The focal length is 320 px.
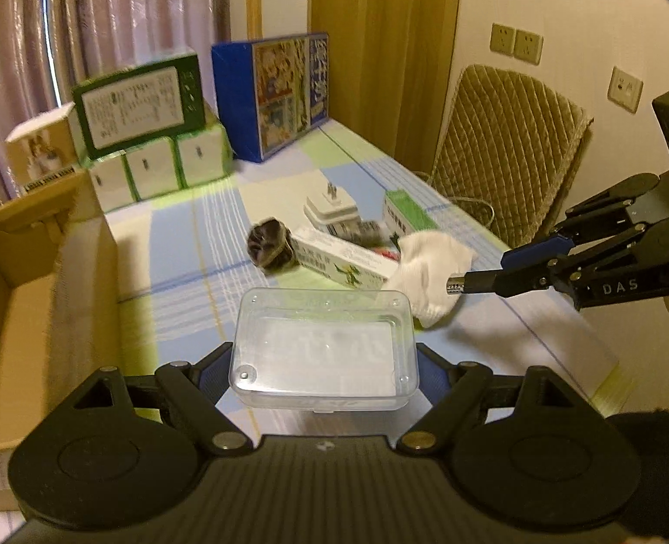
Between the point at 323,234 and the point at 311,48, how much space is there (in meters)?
0.458

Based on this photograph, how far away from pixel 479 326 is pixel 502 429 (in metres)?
0.292

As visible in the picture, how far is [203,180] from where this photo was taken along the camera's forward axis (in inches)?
19.82

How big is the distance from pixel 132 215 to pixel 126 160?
0.296ft

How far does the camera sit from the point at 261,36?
834mm

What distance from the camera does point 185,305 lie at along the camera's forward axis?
32.9cm

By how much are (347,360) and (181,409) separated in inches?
3.09

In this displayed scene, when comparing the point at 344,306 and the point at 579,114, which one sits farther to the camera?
the point at 579,114

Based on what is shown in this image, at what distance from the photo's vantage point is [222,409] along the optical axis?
24.8 centimetres

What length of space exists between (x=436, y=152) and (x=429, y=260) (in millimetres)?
824

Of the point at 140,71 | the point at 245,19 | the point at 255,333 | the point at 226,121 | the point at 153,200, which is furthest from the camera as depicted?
the point at 245,19

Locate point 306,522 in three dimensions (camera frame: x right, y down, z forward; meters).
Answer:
(-0.004, 0.039, 0.040)

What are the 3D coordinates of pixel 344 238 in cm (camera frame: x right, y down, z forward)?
(1.2, -4.0, 39.1)

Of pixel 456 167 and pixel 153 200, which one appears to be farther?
pixel 456 167

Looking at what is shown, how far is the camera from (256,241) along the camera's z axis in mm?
366

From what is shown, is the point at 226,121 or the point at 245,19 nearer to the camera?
the point at 226,121

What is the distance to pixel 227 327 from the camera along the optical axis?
1.026 ft

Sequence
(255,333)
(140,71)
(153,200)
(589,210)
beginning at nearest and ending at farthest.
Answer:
(255,333)
(589,210)
(140,71)
(153,200)

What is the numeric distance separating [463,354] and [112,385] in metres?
0.301

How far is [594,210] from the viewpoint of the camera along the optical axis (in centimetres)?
17.7

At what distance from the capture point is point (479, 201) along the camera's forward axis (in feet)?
2.907

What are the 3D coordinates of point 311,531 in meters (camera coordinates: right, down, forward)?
(-0.003, 0.040, 0.038)

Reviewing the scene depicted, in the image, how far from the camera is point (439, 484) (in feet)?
0.155
